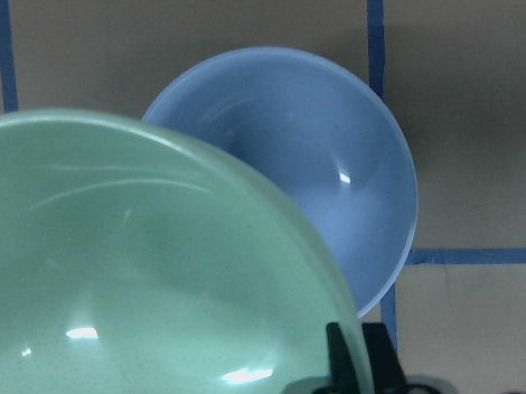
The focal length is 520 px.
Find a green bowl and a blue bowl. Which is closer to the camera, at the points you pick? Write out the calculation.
Green bowl: pixel (143, 284), depth ≈ 18.3 cm
Blue bowl: pixel (283, 110), depth ≈ 31.3 cm
Compare the depths: 18.3 < 31.3
Answer: green bowl
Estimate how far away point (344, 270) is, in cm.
30.6
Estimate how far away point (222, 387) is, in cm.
18.4
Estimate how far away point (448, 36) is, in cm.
31.6
